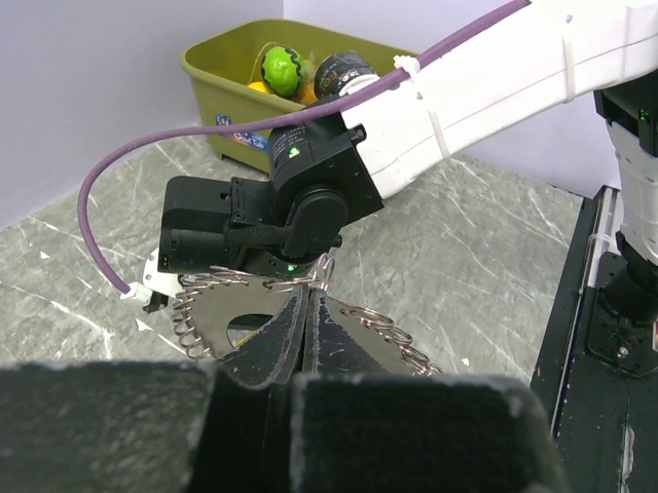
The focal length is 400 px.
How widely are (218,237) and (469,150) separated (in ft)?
2.21

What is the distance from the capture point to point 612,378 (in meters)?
0.46

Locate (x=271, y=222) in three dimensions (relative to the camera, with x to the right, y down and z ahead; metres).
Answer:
(-0.038, -0.018, 0.278)

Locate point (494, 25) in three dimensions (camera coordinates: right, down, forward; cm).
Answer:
(9.9, -13.3, 23.6)

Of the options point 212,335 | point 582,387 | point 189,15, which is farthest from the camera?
point 189,15

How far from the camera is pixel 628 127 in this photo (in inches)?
12.07

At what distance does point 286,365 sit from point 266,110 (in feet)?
1.74

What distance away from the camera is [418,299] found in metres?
0.53

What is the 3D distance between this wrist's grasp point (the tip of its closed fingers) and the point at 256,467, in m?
0.09

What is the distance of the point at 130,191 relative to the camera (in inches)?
25.35

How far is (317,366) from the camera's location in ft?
0.26

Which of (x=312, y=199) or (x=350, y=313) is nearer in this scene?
(x=350, y=313)

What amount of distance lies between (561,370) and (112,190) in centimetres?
68.9

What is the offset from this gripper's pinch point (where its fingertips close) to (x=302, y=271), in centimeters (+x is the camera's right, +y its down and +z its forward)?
(-1.3, -0.1, 15.3)

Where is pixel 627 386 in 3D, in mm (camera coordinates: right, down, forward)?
(344, 158, 457)

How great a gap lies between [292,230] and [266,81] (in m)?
0.52

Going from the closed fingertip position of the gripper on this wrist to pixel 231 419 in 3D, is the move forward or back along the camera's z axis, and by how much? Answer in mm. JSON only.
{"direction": "back", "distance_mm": 106}

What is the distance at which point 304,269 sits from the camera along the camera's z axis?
301 millimetres

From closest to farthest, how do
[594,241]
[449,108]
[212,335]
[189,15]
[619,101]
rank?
[212,335] → [449,108] → [619,101] → [594,241] → [189,15]

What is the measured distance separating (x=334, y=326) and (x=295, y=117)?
199 millimetres

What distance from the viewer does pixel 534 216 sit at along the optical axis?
660mm

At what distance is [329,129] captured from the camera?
0.26m

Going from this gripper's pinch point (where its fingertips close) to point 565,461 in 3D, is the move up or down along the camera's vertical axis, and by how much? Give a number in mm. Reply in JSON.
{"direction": "down", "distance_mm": 196}

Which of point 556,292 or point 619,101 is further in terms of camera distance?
point 556,292

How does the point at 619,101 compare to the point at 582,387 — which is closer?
the point at 619,101

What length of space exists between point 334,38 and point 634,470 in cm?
74.0

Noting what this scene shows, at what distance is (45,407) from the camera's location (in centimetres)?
3.1
